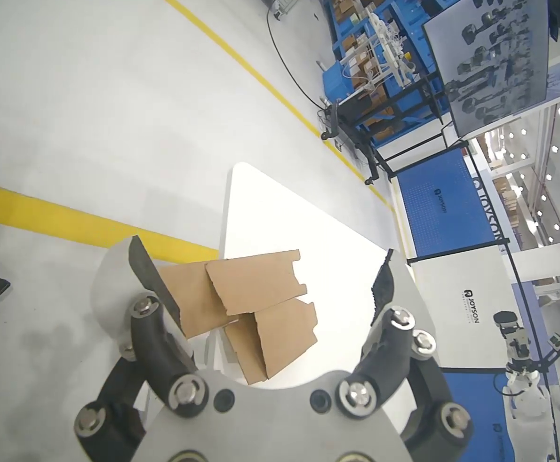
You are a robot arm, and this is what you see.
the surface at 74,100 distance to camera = 74.4 centimetres
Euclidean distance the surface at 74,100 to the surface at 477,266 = 387.2 centimetres
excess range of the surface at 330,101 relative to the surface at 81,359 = 221.8 centimetres
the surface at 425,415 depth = 6.5 centimetres
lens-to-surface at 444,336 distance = 275.1 centimetres
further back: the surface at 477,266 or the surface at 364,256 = The surface at 477,266
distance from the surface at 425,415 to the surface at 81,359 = 82.3 centimetres
